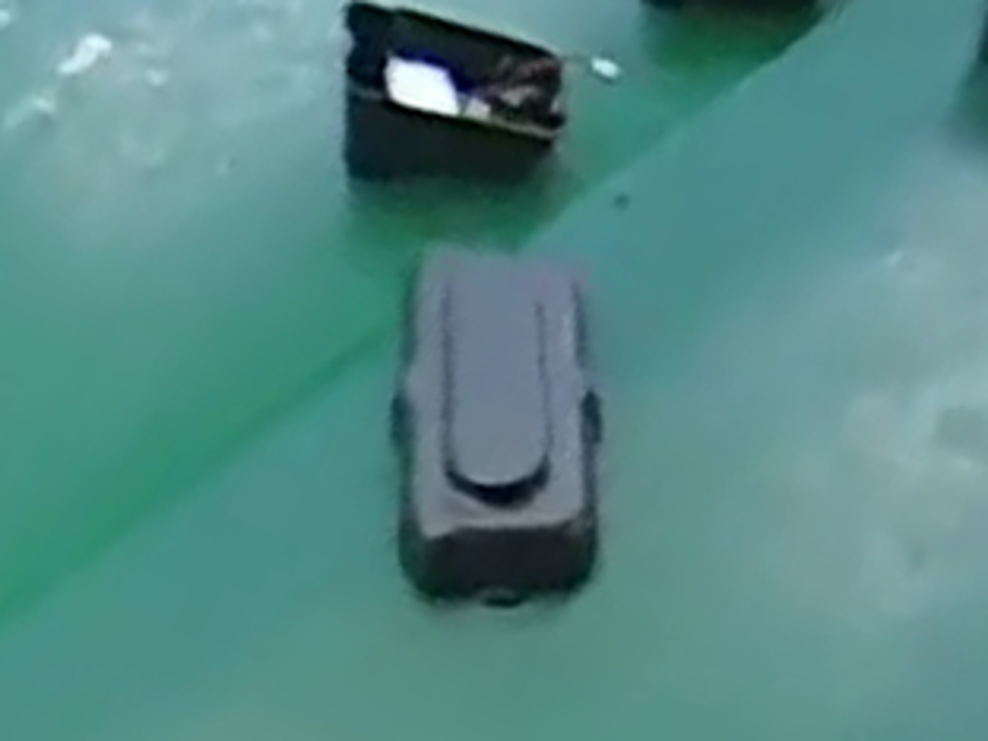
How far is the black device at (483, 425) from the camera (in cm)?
60.8
